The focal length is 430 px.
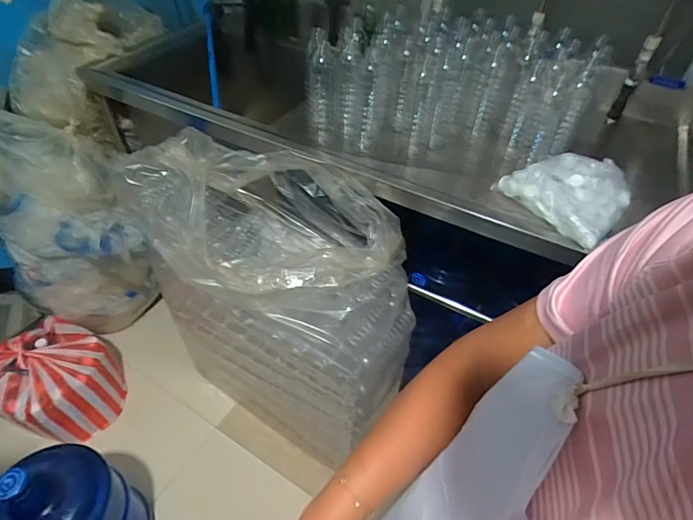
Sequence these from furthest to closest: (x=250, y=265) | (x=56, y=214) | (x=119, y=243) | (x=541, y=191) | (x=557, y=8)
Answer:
(x=119, y=243)
(x=56, y=214)
(x=557, y=8)
(x=250, y=265)
(x=541, y=191)

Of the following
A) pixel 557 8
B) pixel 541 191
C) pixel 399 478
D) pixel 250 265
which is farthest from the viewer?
pixel 557 8

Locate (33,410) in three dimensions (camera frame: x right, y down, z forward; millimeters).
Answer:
(-869, 418, 1186)

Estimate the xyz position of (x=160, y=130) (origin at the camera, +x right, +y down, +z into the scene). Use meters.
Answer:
(-0.543, -0.379, 1.250)

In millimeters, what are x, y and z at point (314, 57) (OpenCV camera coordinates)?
(-64, -408, 862)

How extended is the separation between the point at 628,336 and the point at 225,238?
975 mm

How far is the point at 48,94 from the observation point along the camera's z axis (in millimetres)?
1128

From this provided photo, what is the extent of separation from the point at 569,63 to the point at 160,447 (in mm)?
1546

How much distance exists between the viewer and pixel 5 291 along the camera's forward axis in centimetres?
173.6

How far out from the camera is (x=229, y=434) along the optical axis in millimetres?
1388

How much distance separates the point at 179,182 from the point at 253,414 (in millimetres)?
795

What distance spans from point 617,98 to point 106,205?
56.07 inches

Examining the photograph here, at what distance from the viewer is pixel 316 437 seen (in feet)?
3.944

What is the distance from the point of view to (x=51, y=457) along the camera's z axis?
935mm

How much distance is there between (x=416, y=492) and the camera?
42.9 centimetres

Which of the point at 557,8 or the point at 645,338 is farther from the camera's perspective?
the point at 557,8

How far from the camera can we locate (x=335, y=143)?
948 millimetres

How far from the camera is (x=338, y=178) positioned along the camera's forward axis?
88.7 cm

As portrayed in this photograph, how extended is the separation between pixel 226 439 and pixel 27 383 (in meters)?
0.601

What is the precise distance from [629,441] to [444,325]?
1.095 meters

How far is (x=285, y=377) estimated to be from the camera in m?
1.047

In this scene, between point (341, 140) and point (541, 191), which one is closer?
point (541, 191)

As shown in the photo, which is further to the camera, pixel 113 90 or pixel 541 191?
pixel 113 90
